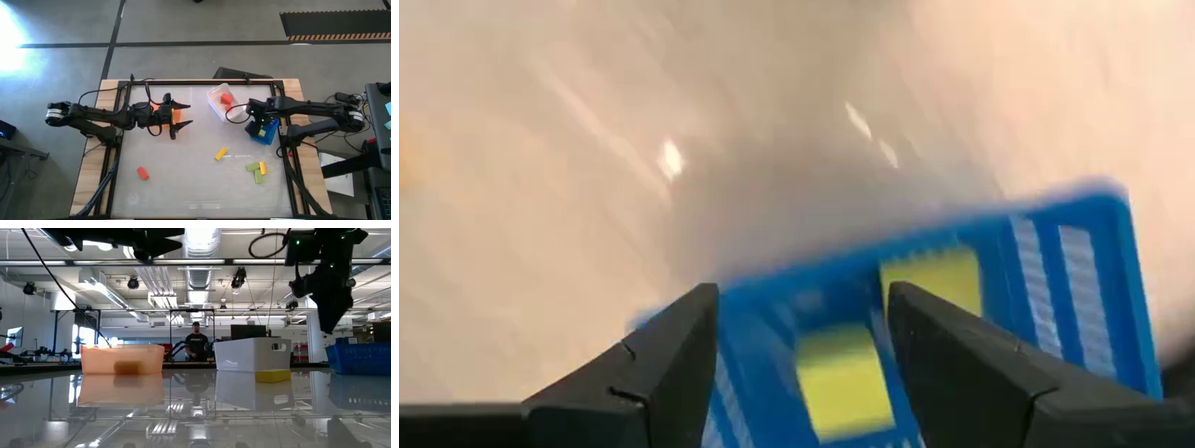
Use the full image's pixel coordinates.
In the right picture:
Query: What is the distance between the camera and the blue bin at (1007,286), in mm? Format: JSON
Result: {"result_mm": 202}
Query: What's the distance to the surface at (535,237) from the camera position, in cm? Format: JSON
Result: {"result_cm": 19.5}
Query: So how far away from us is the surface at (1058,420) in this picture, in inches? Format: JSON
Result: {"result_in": 2.3}
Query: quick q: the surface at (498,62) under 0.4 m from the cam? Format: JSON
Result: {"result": true}
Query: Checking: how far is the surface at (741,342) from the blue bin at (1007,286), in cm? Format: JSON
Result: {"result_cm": 11.6}
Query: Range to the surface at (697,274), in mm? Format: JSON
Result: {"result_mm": 200}
